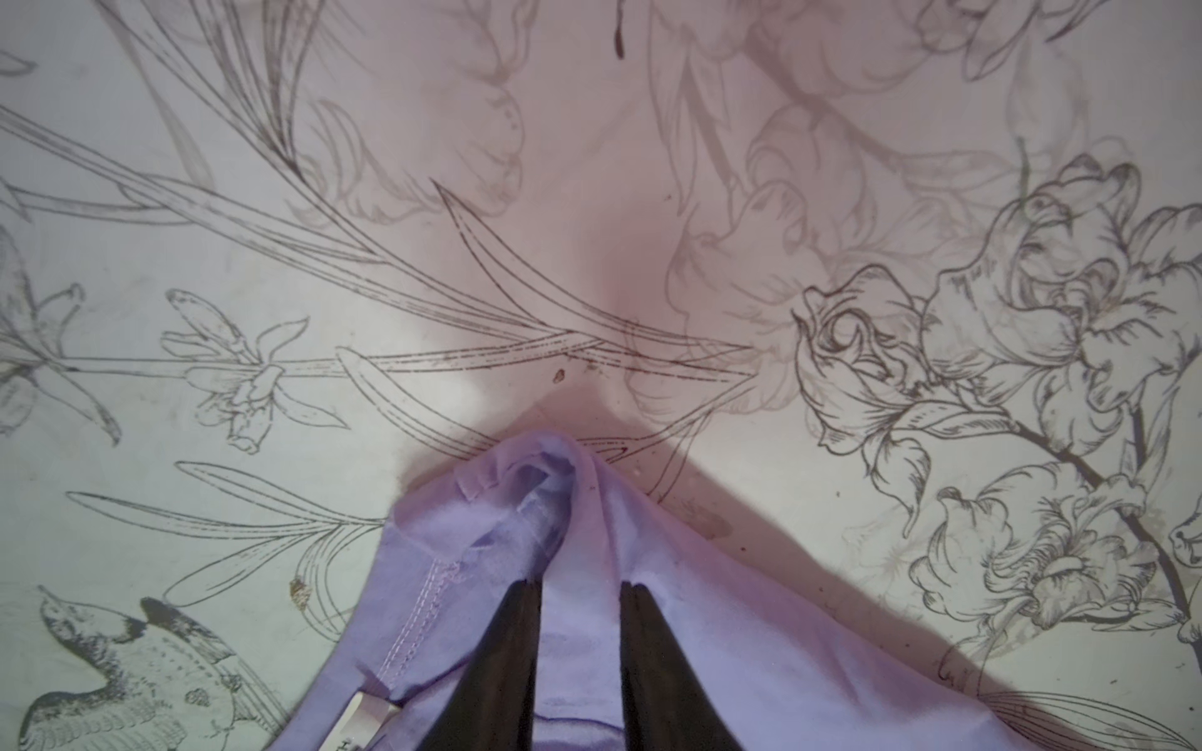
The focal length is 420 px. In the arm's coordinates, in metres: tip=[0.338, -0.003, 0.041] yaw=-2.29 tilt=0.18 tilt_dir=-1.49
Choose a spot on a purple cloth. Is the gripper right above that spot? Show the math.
Purple cloth: at (532, 512)
Going straight down, the gripper lands at: (574, 550)
Gap right in the picture ~ -0.010 m
Gap up in the picture ~ 0.004 m
Picture right, in the arm's axes = (cos(yaw), sin(yaw)) = (cos(-2.29), sin(-2.29)) = (-0.659, -0.752)
Picture up, in the arm's axes = (-sin(yaw), cos(yaw)) = (0.752, -0.659)
Move = gap right * picture right + gap up * picture up = -0.010 * (-0.659, -0.752) + 0.004 * (0.752, -0.659) = (0.010, 0.005) m
Goal = tip + move = (0.338, -0.003) + (0.010, 0.005) = (0.348, 0.002) m
Length of the move = sqrt(0.010**2 + 0.005**2) = 0.011 m
Lined up (within 0.02 m)? 0.011 < 0.02, so yes
